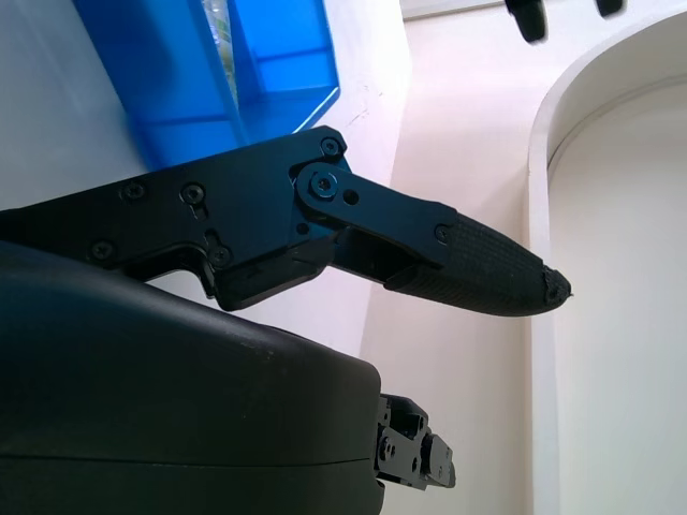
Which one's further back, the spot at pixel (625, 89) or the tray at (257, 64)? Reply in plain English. Comparing how far the spot at pixel (625, 89) and the tray at (257, 64) are from the camera, the farther is the spot at pixel (625, 89).
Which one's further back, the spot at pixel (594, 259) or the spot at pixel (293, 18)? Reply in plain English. Comparing how far the spot at pixel (594, 259) and the spot at pixel (293, 18) are from the camera, the farther is the spot at pixel (594, 259).
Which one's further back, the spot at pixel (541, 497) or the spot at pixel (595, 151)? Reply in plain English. Comparing how far the spot at pixel (541, 497) and the spot at pixel (595, 151) are from the camera, the farther is the spot at pixel (595, 151).
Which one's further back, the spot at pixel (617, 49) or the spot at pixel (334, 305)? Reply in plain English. Comparing how far the spot at pixel (617, 49) and the spot at pixel (334, 305) are from the camera, the farther is the spot at pixel (617, 49).
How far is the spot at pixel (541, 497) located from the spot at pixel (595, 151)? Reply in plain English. As the crow flies, the spot at pixel (541, 497) to the spot at pixel (595, 151) is 60.3 cm.
